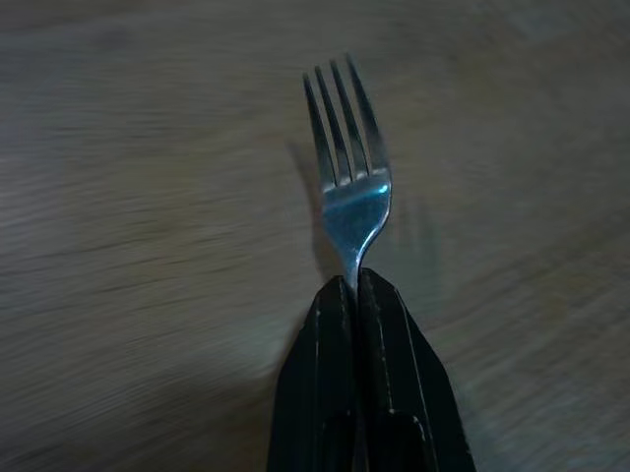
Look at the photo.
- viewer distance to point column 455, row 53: 185mm
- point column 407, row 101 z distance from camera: 165mm
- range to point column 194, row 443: 100mm
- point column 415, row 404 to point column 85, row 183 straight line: 118mm
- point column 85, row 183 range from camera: 127mm
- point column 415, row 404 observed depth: 66mm
